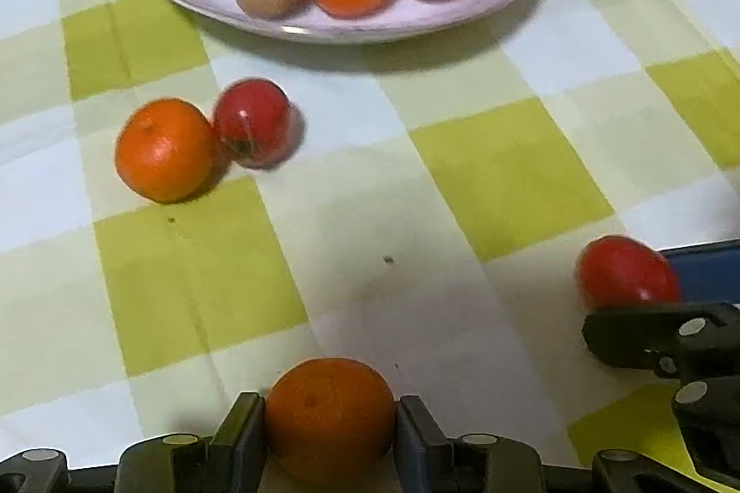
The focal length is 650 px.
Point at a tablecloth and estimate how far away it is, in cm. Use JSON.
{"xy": [594, 163], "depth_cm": 21.6}
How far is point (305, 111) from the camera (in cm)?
22.4
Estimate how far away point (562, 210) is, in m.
0.207
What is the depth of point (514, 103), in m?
0.228
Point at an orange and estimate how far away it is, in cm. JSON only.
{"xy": [329, 420], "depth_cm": 14.0}
